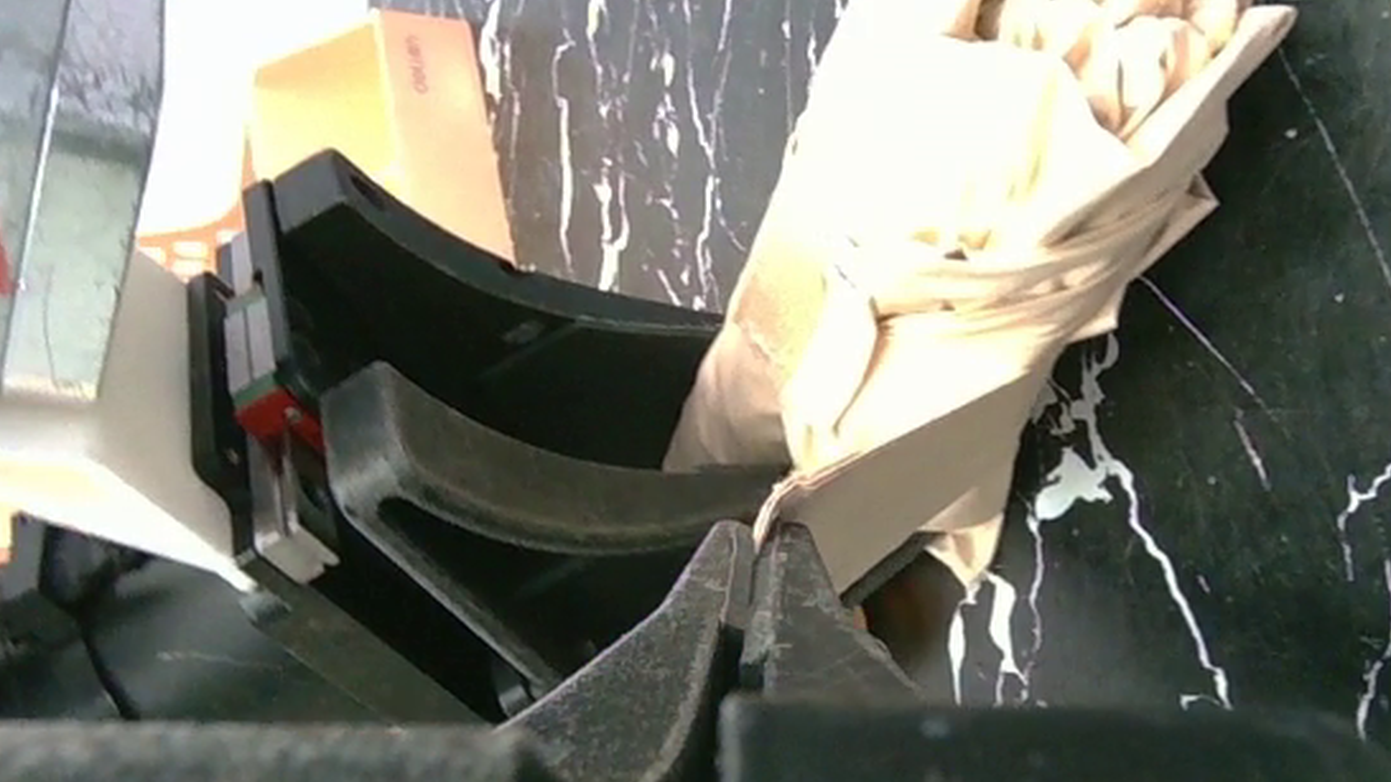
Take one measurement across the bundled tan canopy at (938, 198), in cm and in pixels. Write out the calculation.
Physical size ~ 5.4 cm
Opposite edges: (793, 137), (1131, 280)
Size in pixels = sqrt((1131 - 793)**2 + (280 - 137)**2) = 367 px
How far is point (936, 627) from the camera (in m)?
0.237
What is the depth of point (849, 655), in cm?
9.5
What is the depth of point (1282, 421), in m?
0.165
